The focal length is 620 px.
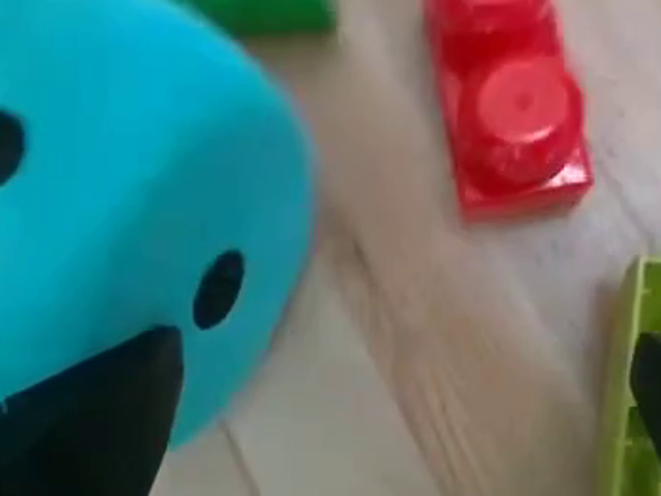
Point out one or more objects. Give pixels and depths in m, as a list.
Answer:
- lime brick (660, 301): 0.133 m
- small red brick (515, 76): 0.129 m

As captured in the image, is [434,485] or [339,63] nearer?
[434,485]

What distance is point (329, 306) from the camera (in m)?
0.17

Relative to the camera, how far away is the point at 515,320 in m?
0.16

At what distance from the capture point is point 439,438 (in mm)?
156

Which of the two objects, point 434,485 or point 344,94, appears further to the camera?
point 344,94

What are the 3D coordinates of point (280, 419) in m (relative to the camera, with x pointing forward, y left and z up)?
(0.167, 0.013, -0.046)

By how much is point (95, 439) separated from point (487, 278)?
4.25 inches

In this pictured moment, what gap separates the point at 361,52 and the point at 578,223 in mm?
77

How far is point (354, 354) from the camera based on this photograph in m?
0.17

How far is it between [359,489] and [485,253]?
6.9 centimetres

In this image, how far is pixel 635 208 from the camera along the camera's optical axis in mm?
153

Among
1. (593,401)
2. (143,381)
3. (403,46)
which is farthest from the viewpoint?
(403,46)

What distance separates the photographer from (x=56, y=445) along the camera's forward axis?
0.07m

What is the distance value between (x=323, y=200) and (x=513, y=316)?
0.197ft

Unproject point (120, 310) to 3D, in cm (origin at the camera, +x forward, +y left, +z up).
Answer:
(9.5, 3.2, -1.0)

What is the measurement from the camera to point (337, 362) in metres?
0.17

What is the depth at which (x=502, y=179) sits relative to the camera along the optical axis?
0.460 ft
